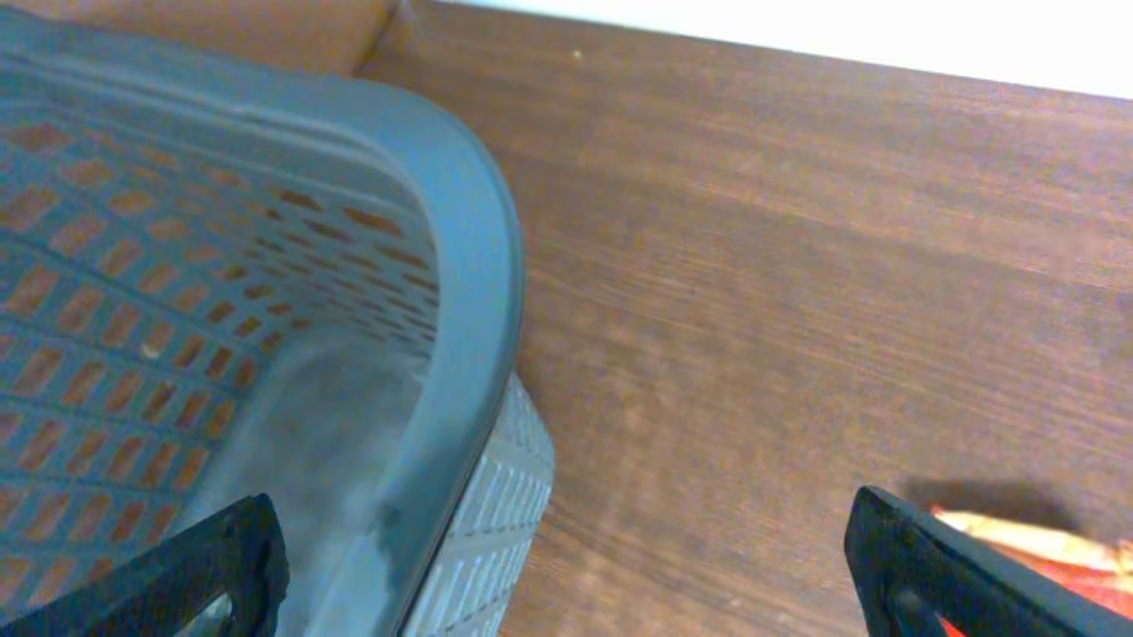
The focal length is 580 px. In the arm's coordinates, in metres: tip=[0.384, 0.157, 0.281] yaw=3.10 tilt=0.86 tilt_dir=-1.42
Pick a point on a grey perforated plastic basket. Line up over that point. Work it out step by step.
Grey perforated plastic basket: at (266, 354)
Where the gripper would land: (664, 544)
Offset right in the picture ≈ -0.268 m
Offset up in the picture ≈ 0.120 m
Picture right, in the arm's axes = (cos(yaw), sin(yaw)) = (cos(3.10), sin(3.10)) = (-0.999, 0.042)
Picture up, in the arm's axes = (-sin(yaw), cos(yaw)) = (-0.042, -0.999)
Move = offset right × picture right + offset up × picture up = -0.268 × (-0.999, 0.042) + 0.120 × (-0.042, -0.999) = (0.263, -0.131) m
Goal = tip + move = (0.384, 0.157) + (0.263, -0.131) = (0.647, 0.026) m
Distance to move = √(0.263² + (-0.131)²) = 0.294 m
Lined up before the move (within 0.02 m)? 0.294 ≥ 0.02, so no
